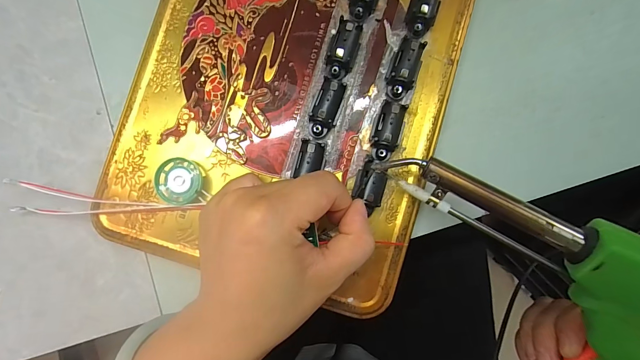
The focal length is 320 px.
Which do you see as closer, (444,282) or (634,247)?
(634,247)

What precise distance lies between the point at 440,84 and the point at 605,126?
111 millimetres

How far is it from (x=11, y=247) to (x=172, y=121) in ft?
0.454

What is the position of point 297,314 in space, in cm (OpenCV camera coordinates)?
(-1.0, 6.3, 15.2)

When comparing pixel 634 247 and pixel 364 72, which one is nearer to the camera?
pixel 634 247

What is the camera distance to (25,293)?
21.3cm

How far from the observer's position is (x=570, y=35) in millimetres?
215

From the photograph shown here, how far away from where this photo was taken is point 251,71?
0.663 feet

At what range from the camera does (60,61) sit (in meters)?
0.220

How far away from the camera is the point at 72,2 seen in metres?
0.222

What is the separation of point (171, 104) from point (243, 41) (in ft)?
0.198

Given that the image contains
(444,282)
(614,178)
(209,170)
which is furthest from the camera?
(444,282)

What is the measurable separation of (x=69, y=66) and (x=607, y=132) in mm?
356

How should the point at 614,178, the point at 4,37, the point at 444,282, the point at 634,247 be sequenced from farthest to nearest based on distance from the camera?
the point at 444,282 → the point at 614,178 → the point at 4,37 → the point at 634,247

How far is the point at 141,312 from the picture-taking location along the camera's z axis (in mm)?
209

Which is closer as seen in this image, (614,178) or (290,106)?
(290,106)

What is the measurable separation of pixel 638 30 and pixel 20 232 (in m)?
0.426

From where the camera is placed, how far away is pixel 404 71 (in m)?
0.186

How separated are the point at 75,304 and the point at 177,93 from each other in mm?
150

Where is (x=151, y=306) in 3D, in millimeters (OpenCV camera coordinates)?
(-109, 81, 209)

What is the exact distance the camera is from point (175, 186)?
0.194m

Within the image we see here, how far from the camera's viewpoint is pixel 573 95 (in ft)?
0.709

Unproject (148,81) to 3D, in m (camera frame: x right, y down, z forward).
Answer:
(-0.108, -0.062, 0.204)
